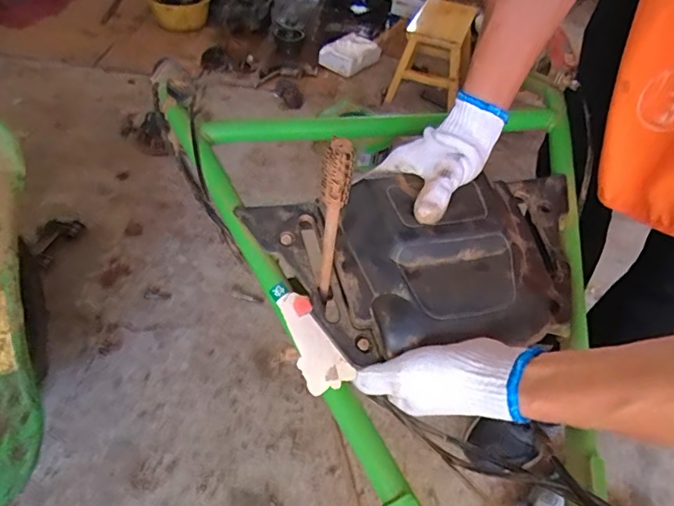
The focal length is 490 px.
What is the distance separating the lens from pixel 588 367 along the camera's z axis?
13.45 inches

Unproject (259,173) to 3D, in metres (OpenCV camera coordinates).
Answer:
(-0.200, -0.204, 1.259)

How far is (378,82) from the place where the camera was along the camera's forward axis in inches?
63.13

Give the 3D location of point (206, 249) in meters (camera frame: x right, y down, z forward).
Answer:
(-0.283, -0.007, 1.061)

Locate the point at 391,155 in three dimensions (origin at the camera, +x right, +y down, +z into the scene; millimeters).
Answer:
(56, -99, 497)

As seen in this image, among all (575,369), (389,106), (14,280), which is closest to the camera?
(575,369)

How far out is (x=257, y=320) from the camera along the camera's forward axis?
95.8cm

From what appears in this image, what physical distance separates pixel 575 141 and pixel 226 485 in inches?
27.17

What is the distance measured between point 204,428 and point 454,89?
3.832ft

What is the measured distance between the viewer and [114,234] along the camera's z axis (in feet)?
3.46

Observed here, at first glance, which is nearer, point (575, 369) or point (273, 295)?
point (575, 369)

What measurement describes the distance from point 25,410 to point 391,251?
0.41 metres

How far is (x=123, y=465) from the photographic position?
752 mm

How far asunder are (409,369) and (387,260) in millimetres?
99

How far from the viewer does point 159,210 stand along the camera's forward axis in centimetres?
112.6

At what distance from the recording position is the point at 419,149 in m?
0.48

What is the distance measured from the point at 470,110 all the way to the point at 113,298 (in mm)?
770

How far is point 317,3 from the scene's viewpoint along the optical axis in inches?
77.11

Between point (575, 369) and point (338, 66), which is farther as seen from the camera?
point (338, 66)

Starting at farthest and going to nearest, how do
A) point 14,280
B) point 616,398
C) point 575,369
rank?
1. point 14,280
2. point 575,369
3. point 616,398

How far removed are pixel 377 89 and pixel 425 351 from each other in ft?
4.42

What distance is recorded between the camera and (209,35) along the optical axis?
1.63m

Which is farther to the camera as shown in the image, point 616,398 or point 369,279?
point 369,279
